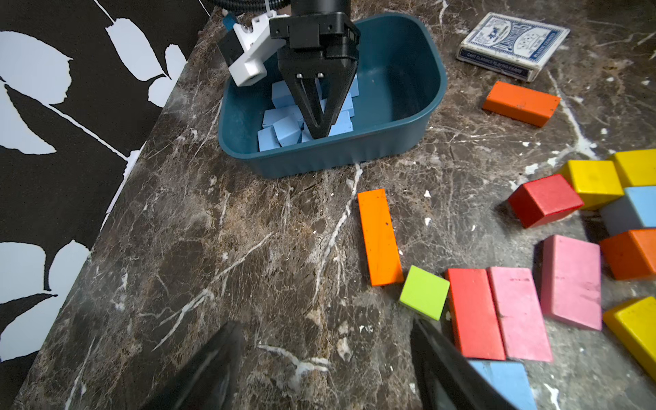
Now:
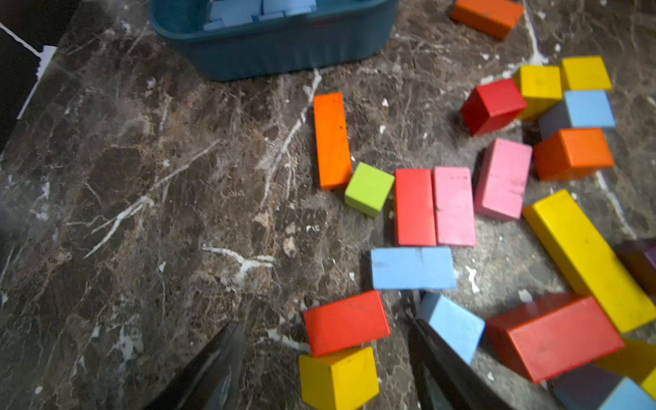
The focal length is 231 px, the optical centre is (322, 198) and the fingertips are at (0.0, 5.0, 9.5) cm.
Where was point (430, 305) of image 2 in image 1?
out of view
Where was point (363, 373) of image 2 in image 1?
out of view
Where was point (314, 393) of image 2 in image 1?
out of view
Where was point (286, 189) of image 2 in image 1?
[336, 284]
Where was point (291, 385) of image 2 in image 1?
out of view
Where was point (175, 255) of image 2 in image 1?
[233, 352]
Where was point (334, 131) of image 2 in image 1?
[380, 227]
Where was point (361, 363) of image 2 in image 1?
out of view
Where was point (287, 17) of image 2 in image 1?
[334, 140]
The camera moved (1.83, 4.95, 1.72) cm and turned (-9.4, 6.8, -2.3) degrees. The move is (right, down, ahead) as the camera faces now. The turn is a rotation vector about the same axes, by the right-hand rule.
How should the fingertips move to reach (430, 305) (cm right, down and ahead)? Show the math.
Same point in image 1: out of view, so can't triangulate
Depth ≈ 16.2 cm
Right of the camera ≈ 7.6 cm
Down from the camera ≈ 7.0 cm
From the fingertips = (right, down, depth) − fingertips = (7.6, 7.0, 16.2) − (0.0, 5.0, 9.5) = (7.6, 2.0, 6.7) cm
If I closed now, would that point be between the fingertips? no
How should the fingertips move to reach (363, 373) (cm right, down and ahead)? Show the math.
Same point in image 1: out of view, so can't triangulate
Depth ≈ 16.4 cm
Right of the camera ≈ 2.9 cm
Down from the camera ≈ 11.7 cm
From the fingertips = (right, down, depth) − fingertips = (2.9, 11.7, 16.4) − (0.0, 5.0, 9.5) = (2.9, 6.7, 6.9) cm
If I closed now, would that point be between the fingertips? no
